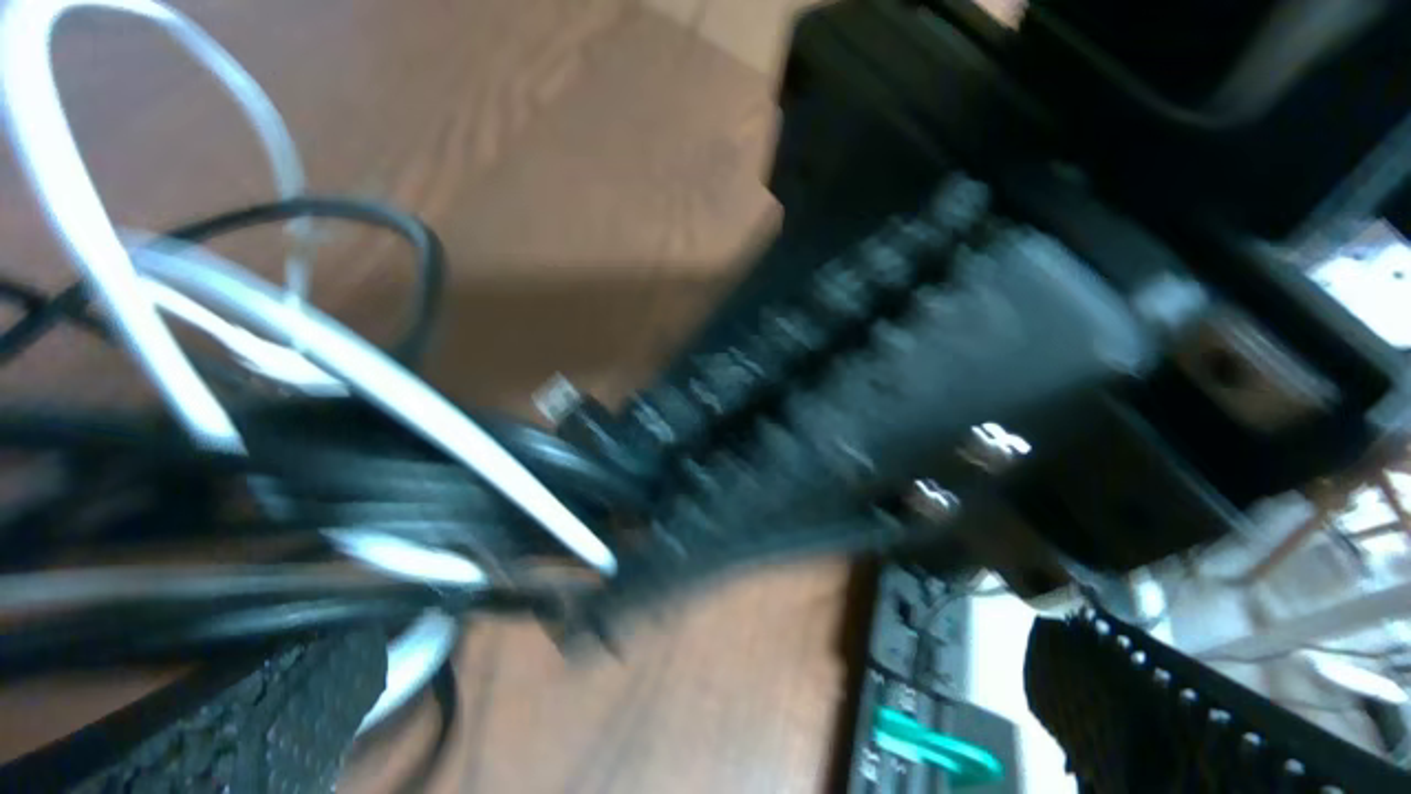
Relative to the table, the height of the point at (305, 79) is 0.00 meters.
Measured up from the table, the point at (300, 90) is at 0.00 meters.
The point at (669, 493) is 0.30 meters above the table.
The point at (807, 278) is 0.33 meters above the table.
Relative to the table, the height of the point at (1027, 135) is 0.36 meters.
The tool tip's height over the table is 0.30 meters.
